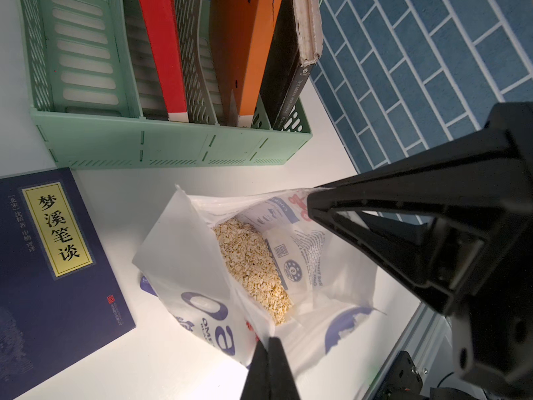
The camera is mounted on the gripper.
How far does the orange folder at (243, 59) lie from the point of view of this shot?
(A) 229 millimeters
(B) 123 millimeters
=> A
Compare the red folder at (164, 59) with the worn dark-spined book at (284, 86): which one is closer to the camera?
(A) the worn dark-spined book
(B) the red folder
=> B
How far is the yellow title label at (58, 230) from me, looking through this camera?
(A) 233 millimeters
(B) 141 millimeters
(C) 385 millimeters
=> A
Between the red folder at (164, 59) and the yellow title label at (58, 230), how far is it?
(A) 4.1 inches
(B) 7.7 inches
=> B
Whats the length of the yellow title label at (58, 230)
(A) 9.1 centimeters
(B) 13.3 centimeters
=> A
